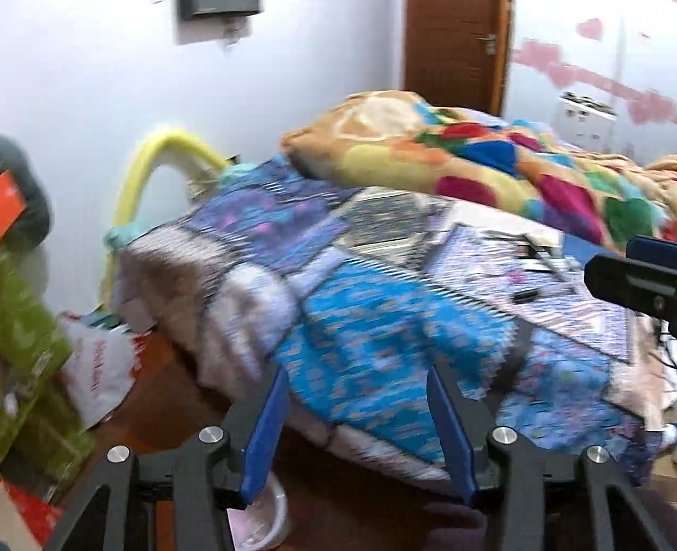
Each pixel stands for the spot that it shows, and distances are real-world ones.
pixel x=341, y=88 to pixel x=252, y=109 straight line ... 90 cm
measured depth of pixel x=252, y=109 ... 141 cm
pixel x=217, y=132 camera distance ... 128 cm
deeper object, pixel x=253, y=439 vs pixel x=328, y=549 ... pixel x=328, y=549
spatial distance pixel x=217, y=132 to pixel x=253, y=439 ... 147 cm
